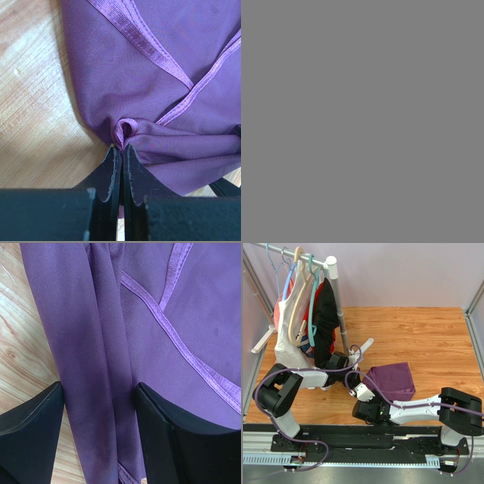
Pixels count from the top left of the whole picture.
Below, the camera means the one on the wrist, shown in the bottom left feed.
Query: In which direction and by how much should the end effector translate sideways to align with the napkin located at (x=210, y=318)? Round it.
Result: 0.10 metres right
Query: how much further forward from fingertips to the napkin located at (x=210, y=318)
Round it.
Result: 0.07 metres
